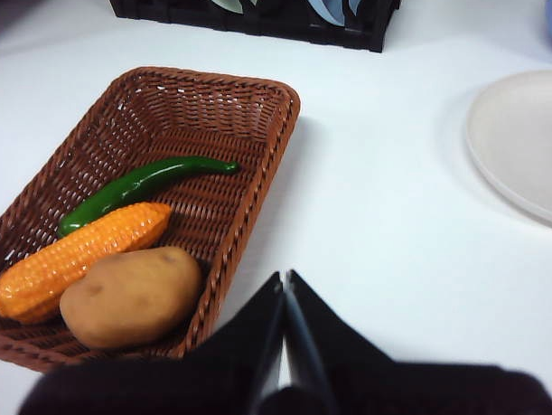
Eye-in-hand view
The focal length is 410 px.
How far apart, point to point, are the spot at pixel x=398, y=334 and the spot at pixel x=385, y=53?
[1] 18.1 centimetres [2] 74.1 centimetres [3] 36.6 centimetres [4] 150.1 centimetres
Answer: 3
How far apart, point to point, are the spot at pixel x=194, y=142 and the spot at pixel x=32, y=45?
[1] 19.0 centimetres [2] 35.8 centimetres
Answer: 2
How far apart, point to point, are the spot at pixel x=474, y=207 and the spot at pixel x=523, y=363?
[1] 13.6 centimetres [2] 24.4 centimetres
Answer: 1
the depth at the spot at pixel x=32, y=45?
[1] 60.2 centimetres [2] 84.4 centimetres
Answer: 1
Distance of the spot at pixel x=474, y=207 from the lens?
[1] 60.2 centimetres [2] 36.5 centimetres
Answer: 2
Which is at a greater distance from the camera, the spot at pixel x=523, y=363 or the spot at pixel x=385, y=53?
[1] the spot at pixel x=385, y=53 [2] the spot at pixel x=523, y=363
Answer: 1
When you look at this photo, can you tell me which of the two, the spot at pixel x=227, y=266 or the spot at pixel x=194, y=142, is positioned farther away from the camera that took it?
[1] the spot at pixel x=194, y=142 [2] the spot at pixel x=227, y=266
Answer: 1
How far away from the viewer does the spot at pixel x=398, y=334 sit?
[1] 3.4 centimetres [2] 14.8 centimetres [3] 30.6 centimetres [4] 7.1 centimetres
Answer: 3
